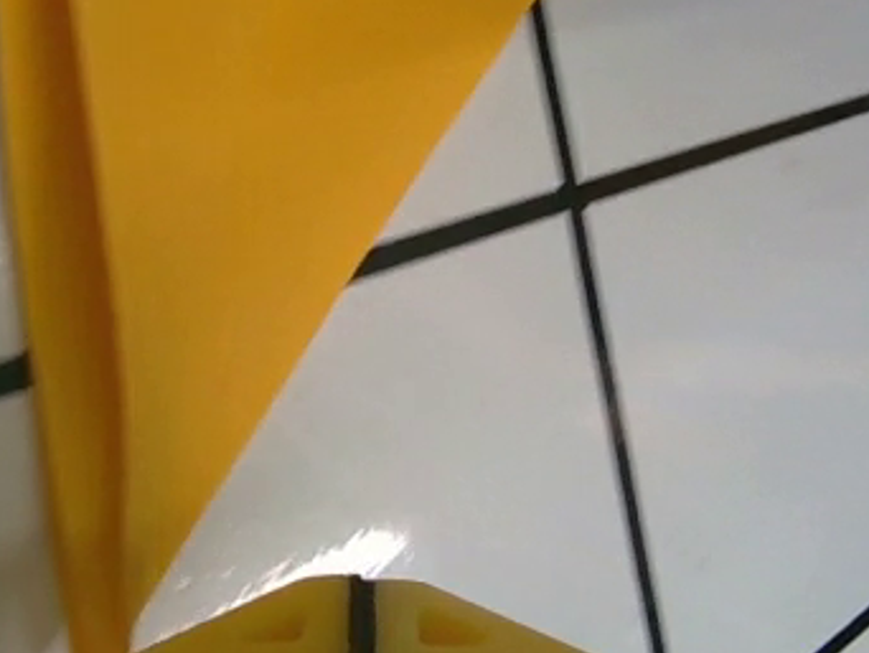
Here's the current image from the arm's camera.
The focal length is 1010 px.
[request] What would it take, sideways and vertically, for the arm to point at the creased orange paper sheet at pixel column 255, row 3 in m?
[reply] To center the creased orange paper sheet at pixel column 255, row 3 on the tool axis, the gripper moves 0.013 metres left and 0.046 metres up.
[request] Give the along-axis distance from the fingertip plane to the creased orange paper sheet at pixel column 255, row 3. In m, please.
[reply] For the fingertips to be even with the creased orange paper sheet at pixel column 255, row 3, the arm must advance 0.056 metres.
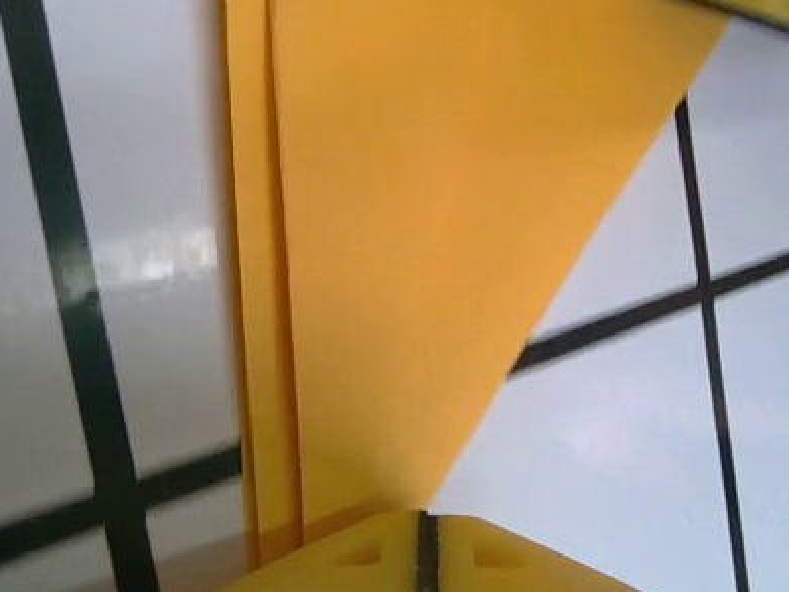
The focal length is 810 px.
[request] What would it take, sideways and vertically, for the arm to point at the creased orange paper sheet at pixel column 475, row 82 in m?
[reply] To center the creased orange paper sheet at pixel column 475, row 82 on the tool axis, the gripper moves 0.006 metres right and 0.047 metres up.
[request] Give the along-axis distance from the fingertip plane to the creased orange paper sheet at pixel column 475, row 82. In m, please.
[reply] For the fingertips to be even with the creased orange paper sheet at pixel column 475, row 82, the arm must advance 0.036 metres.
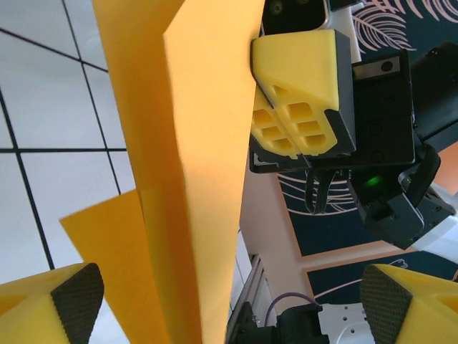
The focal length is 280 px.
[request] What would it take, sideways and vertically, for the arm to point at the creased orange paper sheet at pixel column 177, row 54 in m?
[reply] To center the creased orange paper sheet at pixel column 177, row 54 on the tool axis, the gripper moves 0.014 metres left and 0.068 metres up.
